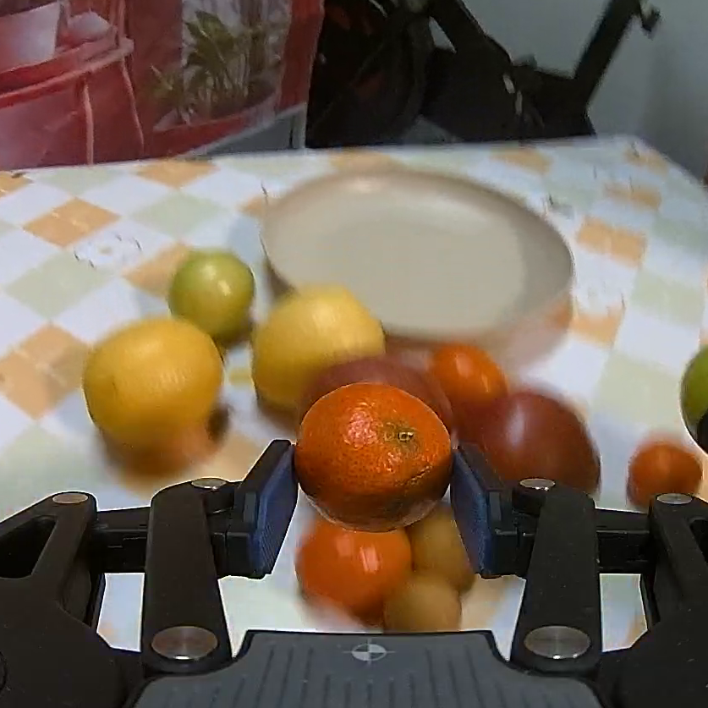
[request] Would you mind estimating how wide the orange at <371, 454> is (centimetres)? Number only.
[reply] 3.7
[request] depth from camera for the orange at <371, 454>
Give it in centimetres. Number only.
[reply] 14.0
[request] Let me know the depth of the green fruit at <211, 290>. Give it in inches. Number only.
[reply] 12.6
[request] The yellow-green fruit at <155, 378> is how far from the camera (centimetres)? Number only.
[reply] 24.9
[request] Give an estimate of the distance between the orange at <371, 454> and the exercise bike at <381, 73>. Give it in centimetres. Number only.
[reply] 138.6
